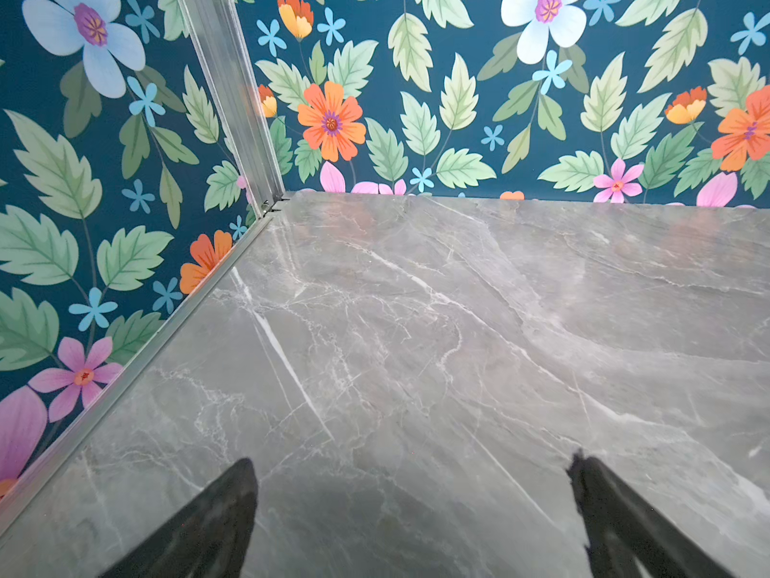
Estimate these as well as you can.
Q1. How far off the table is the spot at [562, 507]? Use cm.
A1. 0.0

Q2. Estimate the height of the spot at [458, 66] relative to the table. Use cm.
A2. 12.7

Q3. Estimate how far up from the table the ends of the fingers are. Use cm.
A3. 8.6

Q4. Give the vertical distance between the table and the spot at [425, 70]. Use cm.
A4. 12.4

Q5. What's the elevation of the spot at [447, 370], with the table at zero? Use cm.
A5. 0.0

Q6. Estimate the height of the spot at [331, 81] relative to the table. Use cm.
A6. 11.4

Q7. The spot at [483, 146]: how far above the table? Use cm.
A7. 4.7

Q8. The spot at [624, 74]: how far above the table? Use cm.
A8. 12.0

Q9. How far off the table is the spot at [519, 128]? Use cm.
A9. 6.8

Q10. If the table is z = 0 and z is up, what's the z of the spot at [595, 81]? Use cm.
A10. 11.4

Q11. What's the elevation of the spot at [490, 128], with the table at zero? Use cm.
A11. 6.8

